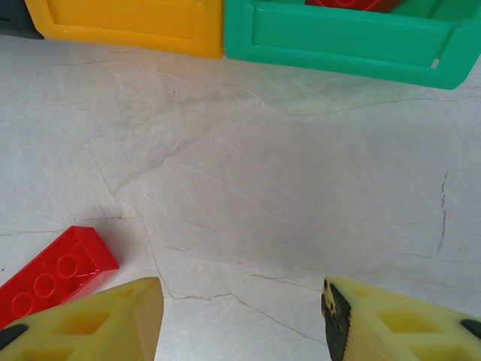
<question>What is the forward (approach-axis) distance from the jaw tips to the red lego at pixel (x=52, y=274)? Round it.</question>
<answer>approx. 5 cm</answer>
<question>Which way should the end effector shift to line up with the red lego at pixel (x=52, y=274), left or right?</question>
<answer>left</answer>
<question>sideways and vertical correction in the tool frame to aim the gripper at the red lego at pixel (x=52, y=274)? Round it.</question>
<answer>left 10 cm, then down 4 cm</answer>
